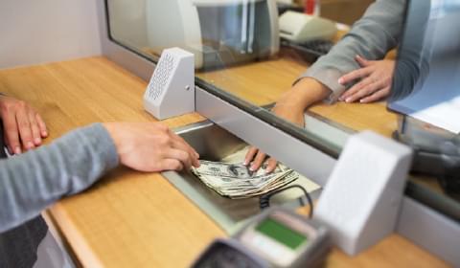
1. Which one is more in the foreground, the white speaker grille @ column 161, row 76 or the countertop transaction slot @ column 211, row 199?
The nearer one is the countertop transaction slot.
